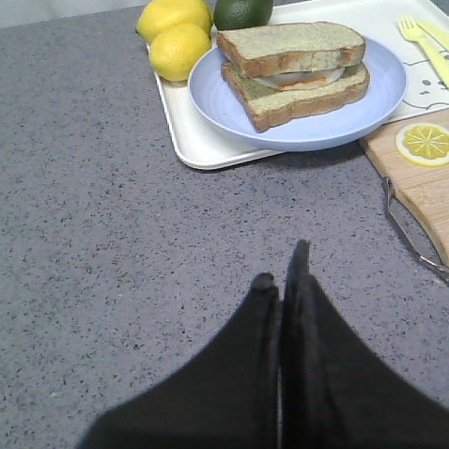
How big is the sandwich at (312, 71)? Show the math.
True size ~ 14.8 cm
Edges: (228, 83), (365, 65)
Size in the image = sqrt((365 - 228)**2 + (83 - 65)**2) = 138 px
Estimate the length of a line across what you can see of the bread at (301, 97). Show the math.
True size ~ 12.9 cm
Edges: (235, 96), (360, 98)
Size in the image = sqrt((360 - 235)**2 + (98 - 96)**2) = 125 px
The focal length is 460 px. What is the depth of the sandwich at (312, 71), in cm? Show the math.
Distance = focal length * true size / size in the image = 460 * 14.8 / 138 = 49.3 cm
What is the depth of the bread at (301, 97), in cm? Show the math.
Distance = focal length * true size / size in the image = 460 * 12.9 / 125 = 47.5 cm
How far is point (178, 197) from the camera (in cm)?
41.8
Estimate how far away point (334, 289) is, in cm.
35.5
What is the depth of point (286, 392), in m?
0.09
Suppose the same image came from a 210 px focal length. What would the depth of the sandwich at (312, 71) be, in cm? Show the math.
Distance = focal length * true size / size in the image = 210 * 14.8 / 138 = 22.5 cm
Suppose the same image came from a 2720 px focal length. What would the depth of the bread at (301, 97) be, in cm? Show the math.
Distance = focal length * true size / size in the image = 2720 * 12.9 / 125 = 280.7 cm
